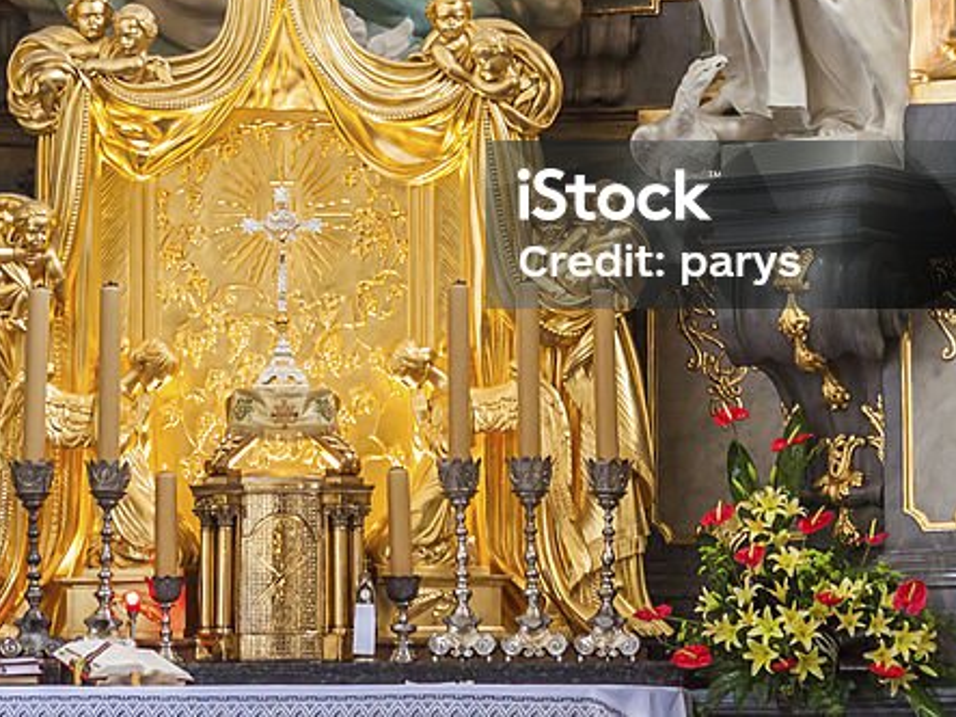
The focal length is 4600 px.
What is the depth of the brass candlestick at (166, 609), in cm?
1485.9
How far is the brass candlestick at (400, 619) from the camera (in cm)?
1516.0
